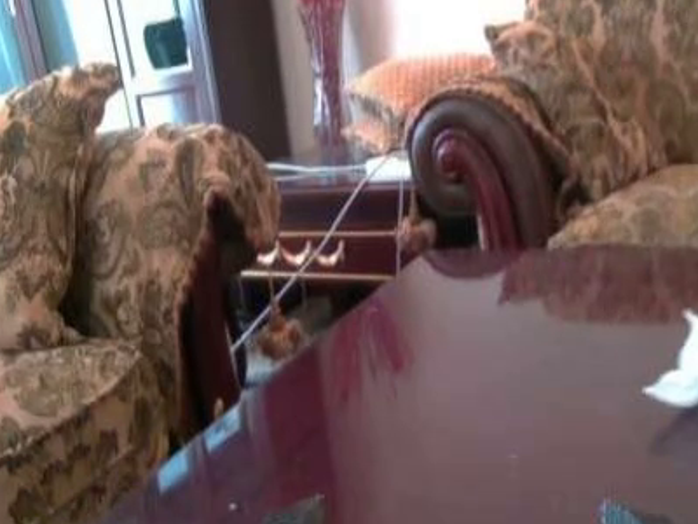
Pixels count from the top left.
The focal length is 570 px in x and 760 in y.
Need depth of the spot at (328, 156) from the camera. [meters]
That's 1.980m.

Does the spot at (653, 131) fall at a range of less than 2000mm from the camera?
yes

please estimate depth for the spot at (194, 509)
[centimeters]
I'd say 35.6cm.

